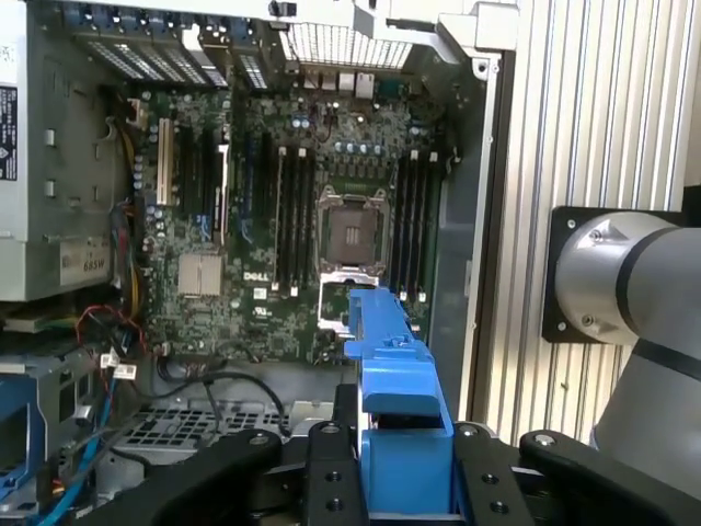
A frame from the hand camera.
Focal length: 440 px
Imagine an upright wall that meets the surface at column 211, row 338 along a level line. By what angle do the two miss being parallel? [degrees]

approximately 87 degrees

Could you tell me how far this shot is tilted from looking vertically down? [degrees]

approximately 6 degrees

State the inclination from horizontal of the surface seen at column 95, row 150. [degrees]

approximately 86 degrees

